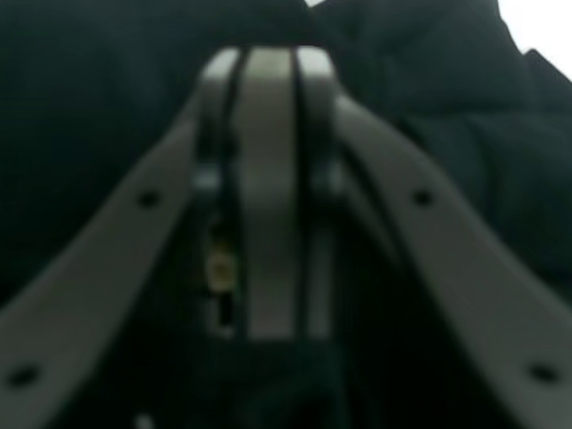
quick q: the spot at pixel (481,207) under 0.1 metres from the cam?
No

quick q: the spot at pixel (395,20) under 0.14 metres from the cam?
No

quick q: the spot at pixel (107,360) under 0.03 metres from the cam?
No

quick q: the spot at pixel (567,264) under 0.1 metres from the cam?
No

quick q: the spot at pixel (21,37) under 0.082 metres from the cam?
No

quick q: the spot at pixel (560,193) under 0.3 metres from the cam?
Yes

